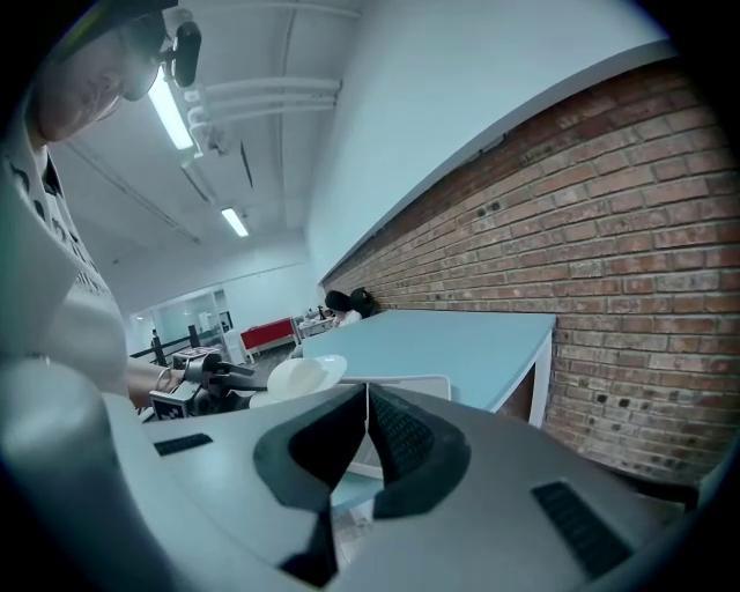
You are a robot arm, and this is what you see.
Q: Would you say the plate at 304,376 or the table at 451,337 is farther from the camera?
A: The table
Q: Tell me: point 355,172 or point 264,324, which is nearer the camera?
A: Point 355,172
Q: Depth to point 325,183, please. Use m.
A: 1.90 m
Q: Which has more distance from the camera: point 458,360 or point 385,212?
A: Point 385,212
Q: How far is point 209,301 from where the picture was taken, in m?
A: 3.46 m
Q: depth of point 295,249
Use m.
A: 4.33 m
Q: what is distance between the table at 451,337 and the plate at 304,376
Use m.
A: 0.56 m
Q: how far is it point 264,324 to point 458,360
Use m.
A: 4.59 m
